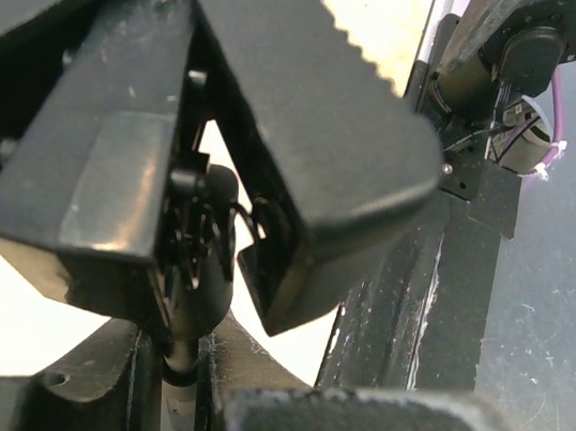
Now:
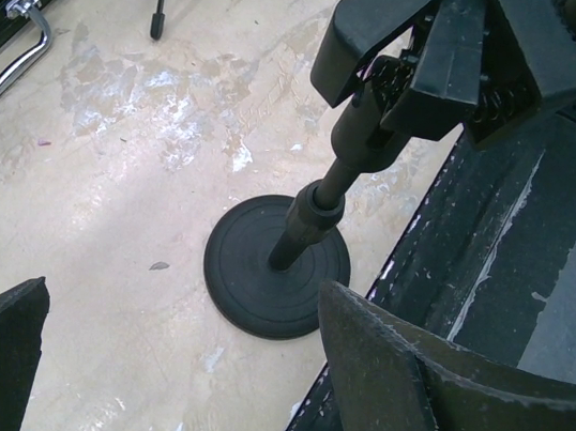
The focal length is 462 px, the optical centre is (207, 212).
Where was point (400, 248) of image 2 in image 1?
[325, 373]
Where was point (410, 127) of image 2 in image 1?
moved
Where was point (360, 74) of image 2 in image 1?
moved
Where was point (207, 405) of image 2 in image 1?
out of view
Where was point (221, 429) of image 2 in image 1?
out of view
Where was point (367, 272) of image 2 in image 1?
hidden
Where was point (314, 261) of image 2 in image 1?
hidden
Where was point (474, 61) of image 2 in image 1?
moved
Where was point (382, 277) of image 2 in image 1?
hidden
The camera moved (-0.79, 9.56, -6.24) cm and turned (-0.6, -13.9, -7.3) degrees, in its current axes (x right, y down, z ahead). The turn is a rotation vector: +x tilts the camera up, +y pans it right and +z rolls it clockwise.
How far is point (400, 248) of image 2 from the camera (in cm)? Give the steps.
In image 1: (325, 373)
Lens distortion: small
Without the rotation = (325, 373) rotated by (0.6, 13.9, 7.3) degrees = (430, 405)
Disparity in y = 405 − 248 = 157 px
Pixels from centre = 405 − 212 = 193 px
Depth = (focal length × move down − pixels from centre × move ahead) / disparity = (462 × 9.56 − 193 × (-6.24)) / 157 = (4416.72 − (-1204.32)) / 157 = 5621.04 / 157 = 35.8 cm
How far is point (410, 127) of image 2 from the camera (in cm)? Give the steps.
In image 1: it moved, so can't triangulate
Depth by eye ≈ 10.6 cm
